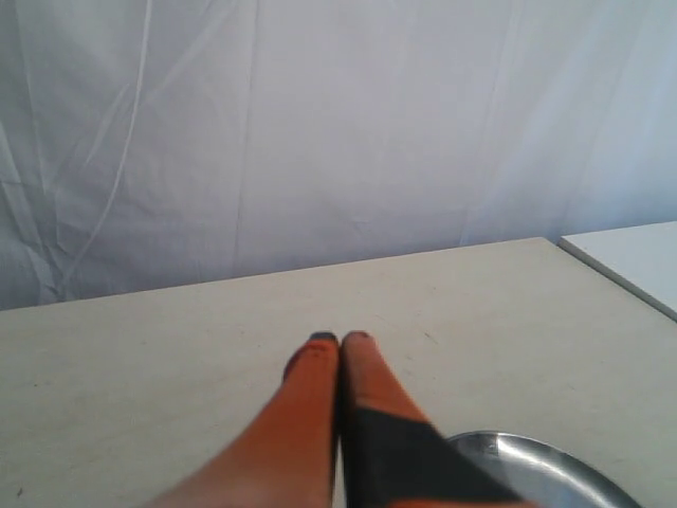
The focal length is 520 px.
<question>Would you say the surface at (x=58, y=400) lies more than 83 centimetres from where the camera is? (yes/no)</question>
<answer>no</answer>
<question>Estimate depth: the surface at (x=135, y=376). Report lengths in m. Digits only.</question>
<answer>0.525</answer>
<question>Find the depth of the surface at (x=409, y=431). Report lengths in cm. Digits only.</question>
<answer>7.7</answer>
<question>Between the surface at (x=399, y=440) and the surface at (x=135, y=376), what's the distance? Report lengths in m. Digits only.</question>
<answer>0.511</answer>
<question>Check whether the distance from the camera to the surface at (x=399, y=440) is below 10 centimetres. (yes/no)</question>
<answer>yes</answer>
